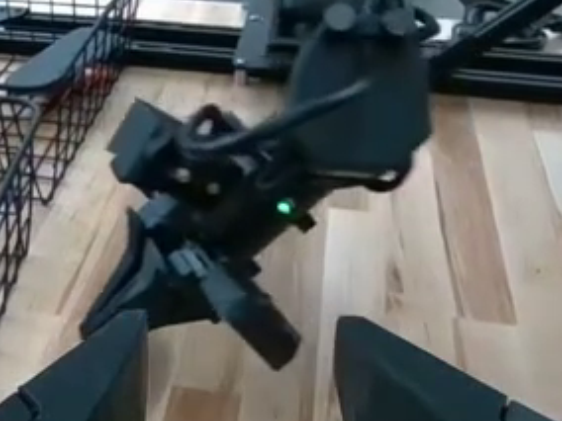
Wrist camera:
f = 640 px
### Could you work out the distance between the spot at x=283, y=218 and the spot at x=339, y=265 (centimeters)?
14.6 cm

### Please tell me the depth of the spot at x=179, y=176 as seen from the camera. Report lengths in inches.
12.8 in

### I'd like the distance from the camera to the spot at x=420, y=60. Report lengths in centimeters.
28.8 cm

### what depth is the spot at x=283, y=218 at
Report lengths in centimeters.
35.3 cm

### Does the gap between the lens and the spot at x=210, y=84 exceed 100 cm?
no

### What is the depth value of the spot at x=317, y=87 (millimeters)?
282 mm

